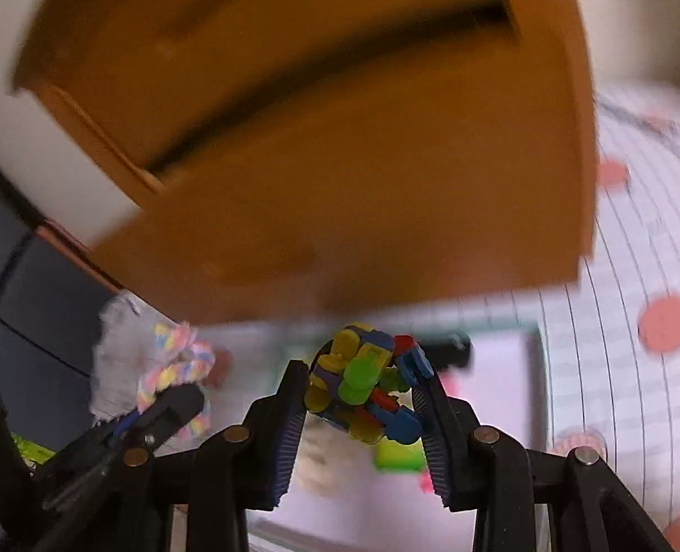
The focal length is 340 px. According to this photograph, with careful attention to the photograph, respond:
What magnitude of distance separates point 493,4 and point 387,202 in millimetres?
151

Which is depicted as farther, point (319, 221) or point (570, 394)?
point (570, 394)

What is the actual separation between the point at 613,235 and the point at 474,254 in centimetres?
25.4

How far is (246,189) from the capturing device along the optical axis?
0.167 meters

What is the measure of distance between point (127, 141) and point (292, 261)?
0.249 m

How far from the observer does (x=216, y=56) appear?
0.683 ft

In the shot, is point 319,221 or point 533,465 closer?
point 533,465

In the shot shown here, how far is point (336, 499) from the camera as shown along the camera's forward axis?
0.294m

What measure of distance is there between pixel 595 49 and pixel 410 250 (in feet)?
1.844

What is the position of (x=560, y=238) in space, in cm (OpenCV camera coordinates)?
(11.9, -2.1, 15.6)

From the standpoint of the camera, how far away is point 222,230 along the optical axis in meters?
0.198

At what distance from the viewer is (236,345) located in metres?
0.503

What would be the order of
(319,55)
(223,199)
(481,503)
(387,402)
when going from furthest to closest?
(319,55) > (223,199) > (387,402) > (481,503)

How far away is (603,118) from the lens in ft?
1.215

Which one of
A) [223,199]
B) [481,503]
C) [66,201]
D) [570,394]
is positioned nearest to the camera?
[481,503]

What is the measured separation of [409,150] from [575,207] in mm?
88

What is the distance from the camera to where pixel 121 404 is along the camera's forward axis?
1.961ft

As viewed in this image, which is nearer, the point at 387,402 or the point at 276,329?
the point at 387,402

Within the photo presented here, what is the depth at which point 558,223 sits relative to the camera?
0.148 metres

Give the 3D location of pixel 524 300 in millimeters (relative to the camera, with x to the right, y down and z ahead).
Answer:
(189, 25, 316)

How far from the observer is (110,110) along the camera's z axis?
0.842ft

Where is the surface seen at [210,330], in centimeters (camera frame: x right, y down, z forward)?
(-22.3, 9.3, 55.4)

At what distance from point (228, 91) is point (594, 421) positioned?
0.411 metres
